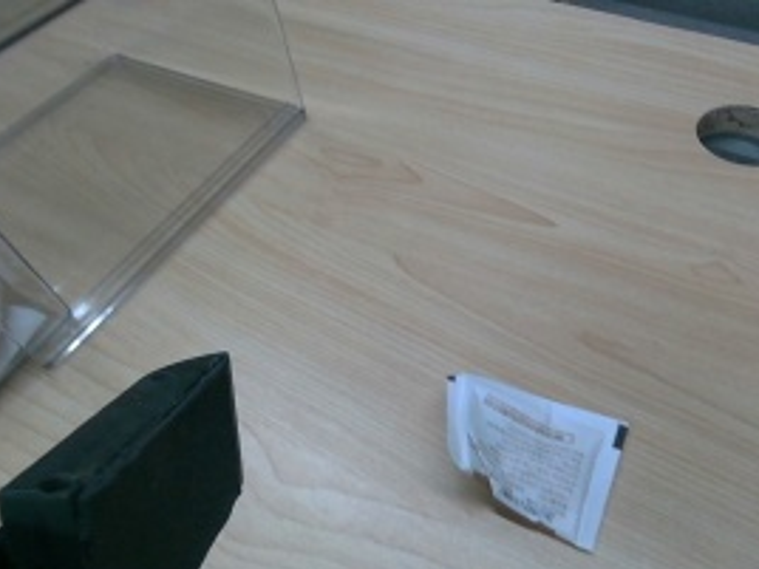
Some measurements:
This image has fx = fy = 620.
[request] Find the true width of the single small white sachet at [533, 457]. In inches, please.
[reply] Something like 2.4in.
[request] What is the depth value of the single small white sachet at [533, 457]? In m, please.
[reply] It's about 0.214m away.
